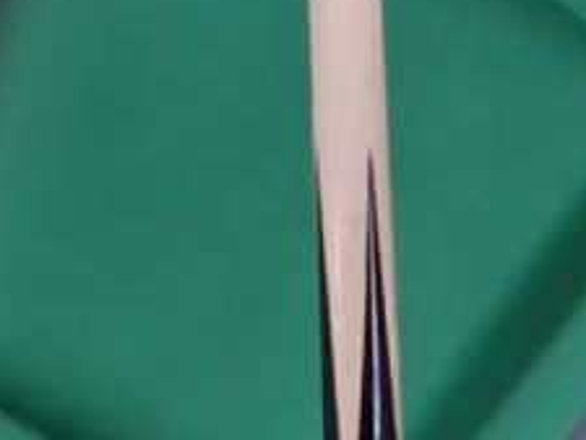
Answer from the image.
Input: is the camera less than 10cm away from the spot at (x=240, y=389)
Answer yes or no.
Output: No.
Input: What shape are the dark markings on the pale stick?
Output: They are long, narrow spikes that taper to a point at the top.
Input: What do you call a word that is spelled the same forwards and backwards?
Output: A word that reads the same in both directions is called a palindrome.
Input: How far off is the spot at (x=522, y=42) from whoever took this picture? Roughly is fine. Tell me briefly.
Output: Roughly 31cm.
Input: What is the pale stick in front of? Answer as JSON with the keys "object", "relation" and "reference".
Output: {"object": "pale stick", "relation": "in front of", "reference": "green surface"}
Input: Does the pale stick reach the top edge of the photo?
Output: Yes, it does.
Input: How far from the camera would you say the thin wooden cue stick at (x=347, y=115) is? Roughly is fine. Tell me briefly.
Output: Depth: 16cm.
